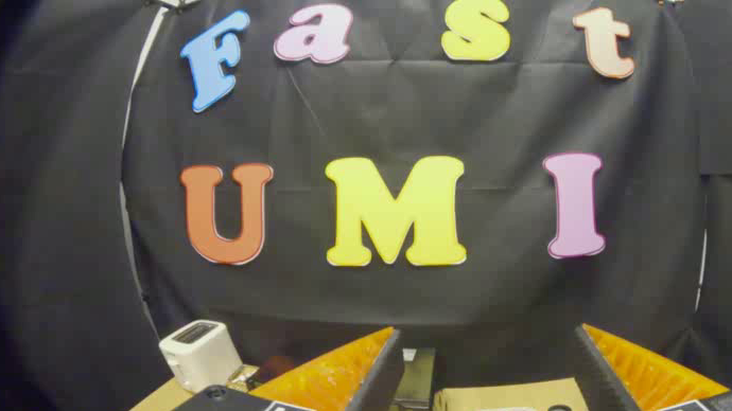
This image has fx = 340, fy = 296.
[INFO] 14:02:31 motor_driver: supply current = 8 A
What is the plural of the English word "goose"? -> The plural of "goose" is "geese".
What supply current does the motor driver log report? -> The log reports a supply current of 8 A.
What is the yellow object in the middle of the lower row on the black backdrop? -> It is a cut-out of the capital letter M.
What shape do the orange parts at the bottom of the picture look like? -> Pointed triangles or wedges
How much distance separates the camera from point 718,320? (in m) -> 0.503 m
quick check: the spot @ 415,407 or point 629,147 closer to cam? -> the spot @ 415,407
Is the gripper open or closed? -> Open
